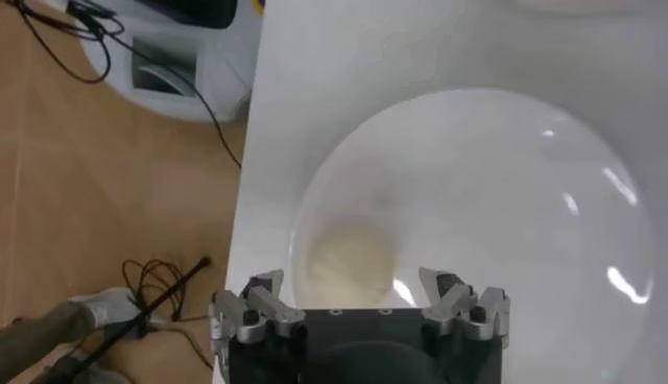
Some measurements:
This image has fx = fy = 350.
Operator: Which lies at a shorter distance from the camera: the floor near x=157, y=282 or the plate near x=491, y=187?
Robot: the plate
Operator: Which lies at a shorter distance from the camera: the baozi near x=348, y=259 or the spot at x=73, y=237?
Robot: the baozi near x=348, y=259
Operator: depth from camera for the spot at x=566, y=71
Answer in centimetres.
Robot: 30.4 centimetres
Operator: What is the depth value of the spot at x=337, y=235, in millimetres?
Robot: 317 millimetres
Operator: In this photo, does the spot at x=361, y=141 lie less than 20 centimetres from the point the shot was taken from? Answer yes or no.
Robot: no
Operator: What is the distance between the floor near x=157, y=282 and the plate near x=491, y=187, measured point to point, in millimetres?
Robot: 1164 millimetres
